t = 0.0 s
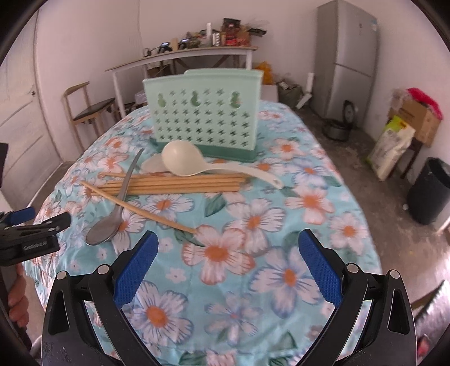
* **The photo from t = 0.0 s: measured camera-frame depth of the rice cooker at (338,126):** 1.285 m
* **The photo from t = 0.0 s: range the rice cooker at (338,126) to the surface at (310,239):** 1.620 m
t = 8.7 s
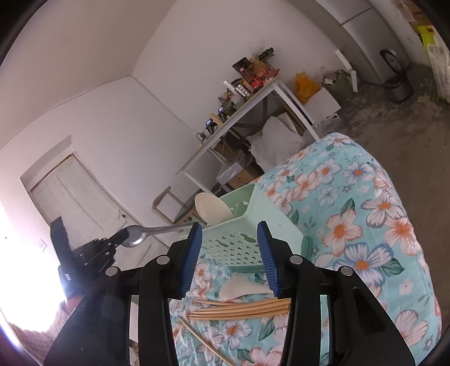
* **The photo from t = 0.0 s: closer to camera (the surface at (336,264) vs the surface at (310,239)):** the surface at (336,264)
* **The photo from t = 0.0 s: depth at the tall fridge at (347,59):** 1.146 m
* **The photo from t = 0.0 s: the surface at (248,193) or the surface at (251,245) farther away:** the surface at (248,193)
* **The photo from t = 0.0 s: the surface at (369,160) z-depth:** 1.086 m
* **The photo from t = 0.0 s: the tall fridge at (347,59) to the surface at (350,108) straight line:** 0.645 m
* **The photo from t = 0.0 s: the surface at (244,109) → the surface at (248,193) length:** 0.118 m
